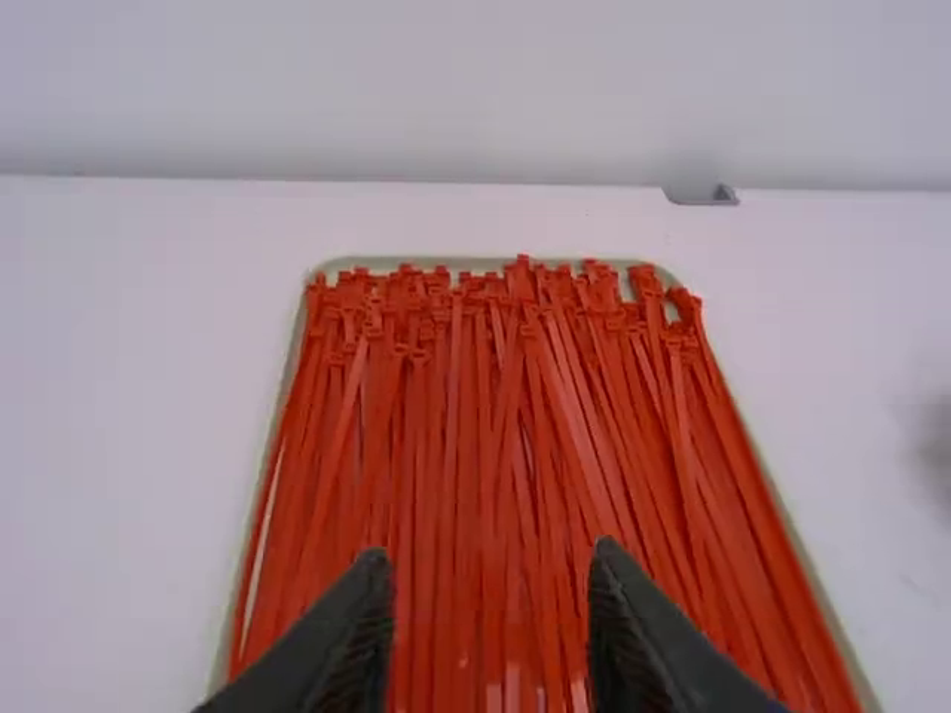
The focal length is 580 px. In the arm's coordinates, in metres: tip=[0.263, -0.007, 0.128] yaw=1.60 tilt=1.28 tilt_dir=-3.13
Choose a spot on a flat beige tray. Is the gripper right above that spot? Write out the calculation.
Flat beige tray: pixel (329, 269)
Going straight down, the gripper lands: below the image
Offset right in the image: about -0.104 m
Offset up in the image: about 0.298 m
Image right, in the arm's axes = (cos(yaw), sin(yaw)) = (cos(1.60), sin(1.60)) = (-0.029, 1.000)
Image up, in the arm's axes = (-sin(yaw), cos(yaw)) = (-1.000, -0.029)
Move = offset right * image right + offset up * image up = -0.104 * (-0.029, 1.000) + 0.298 * (-1.000, -0.029) = (-0.295, -0.113) m
New position = tip + move = (0.263, -0.007) + (-0.295, -0.113) = (-0.032, -0.120) m
Length of the move = sqrt((-0.295)^2 + (-0.113)^2) = 0.316 m
Lined up (within 0.02 m)? 0.316 >= 0.02, so no
